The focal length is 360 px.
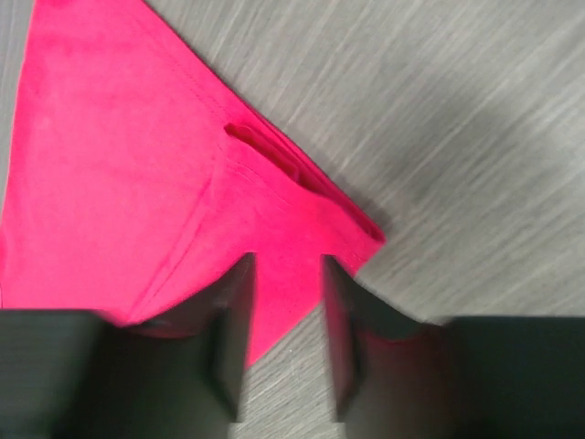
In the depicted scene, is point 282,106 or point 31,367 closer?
point 31,367

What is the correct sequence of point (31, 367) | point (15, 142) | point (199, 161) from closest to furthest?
1. point (31, 367)
2. point (199, 161)
3. point (15, 142)

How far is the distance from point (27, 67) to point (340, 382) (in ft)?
1.27

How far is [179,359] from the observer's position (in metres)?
0.05

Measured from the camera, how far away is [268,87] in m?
0.20

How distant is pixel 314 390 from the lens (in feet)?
0.78

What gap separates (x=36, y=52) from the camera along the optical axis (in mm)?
307

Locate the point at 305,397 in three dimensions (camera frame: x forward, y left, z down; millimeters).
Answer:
(242, -8, 121)

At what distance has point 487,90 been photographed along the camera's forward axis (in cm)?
14.8

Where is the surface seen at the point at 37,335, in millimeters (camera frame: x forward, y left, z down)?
(34, 24, 11)

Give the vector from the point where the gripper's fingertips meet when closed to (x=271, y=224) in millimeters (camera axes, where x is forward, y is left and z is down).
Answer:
(71, 11, -15)

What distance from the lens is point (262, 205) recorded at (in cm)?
22.0

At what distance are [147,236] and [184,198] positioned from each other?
5.9 cm

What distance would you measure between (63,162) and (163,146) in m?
0.14

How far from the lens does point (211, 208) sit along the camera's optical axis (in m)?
0.24

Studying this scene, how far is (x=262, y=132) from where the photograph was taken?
207mm

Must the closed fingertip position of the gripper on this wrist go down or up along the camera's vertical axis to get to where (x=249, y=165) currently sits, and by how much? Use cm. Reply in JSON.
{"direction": "up", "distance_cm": 5.1}

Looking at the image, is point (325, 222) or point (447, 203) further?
point (325, 222)

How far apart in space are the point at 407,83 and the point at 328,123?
4.3cm

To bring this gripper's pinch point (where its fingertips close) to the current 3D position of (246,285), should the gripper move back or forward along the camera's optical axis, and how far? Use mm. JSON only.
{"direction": "back", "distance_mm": 45}

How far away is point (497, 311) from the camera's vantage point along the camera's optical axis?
16.9 cm

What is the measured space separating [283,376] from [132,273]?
0.524 feet

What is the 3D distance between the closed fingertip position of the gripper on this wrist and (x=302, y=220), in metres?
0.06

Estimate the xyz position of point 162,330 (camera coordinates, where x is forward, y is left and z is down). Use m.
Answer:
(0.044, 0.016, 0.014)

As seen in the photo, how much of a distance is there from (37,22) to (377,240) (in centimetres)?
33.0

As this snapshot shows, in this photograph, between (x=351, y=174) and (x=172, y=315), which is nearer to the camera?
(x=172, y=315)

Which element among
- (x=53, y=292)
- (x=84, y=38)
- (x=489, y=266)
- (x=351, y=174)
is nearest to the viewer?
(x=489, y=266)
